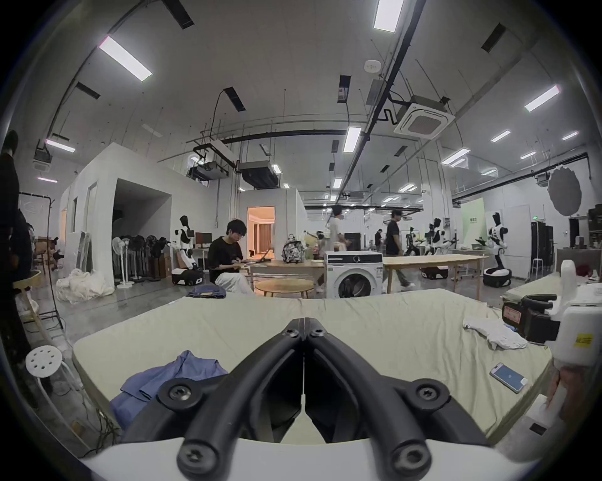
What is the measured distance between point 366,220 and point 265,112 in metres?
6.52

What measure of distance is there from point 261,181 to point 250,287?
509.6cm

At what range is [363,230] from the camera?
834.5 centimetres

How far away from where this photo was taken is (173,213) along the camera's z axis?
167.76 inches

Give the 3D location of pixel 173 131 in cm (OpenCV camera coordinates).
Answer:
(-491.1, -423.9, 486.5)

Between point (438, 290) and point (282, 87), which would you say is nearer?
point (438, 290)

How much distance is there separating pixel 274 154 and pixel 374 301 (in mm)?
8248

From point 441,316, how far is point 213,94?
20.741 ft

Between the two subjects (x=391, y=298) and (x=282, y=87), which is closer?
(x=391, y=298)

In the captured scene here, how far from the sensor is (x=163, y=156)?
18.050 ft

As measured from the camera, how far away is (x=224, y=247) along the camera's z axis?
75.68 inches

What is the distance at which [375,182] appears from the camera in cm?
855.6

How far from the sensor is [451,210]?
524.5 centimetres

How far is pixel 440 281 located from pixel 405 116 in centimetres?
377.4

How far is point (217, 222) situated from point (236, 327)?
623.0 centimetres

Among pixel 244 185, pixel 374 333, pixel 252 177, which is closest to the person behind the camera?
pixel 374 333

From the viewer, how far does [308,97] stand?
4.16 m

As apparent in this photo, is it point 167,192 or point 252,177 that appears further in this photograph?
point 252,177

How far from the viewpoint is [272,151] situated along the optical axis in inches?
295.49

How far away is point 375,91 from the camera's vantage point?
360.7cm

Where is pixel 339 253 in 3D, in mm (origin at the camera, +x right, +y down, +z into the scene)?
(390, 125, 1813)

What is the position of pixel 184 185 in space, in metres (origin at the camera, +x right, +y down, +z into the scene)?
(-3.657, -1.749, 4.640)

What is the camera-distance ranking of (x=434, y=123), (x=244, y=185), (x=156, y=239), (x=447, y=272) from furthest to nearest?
(x=244, y=185)
(x=156, y=239)
(x=447, y=272)
(x=434, y=123)
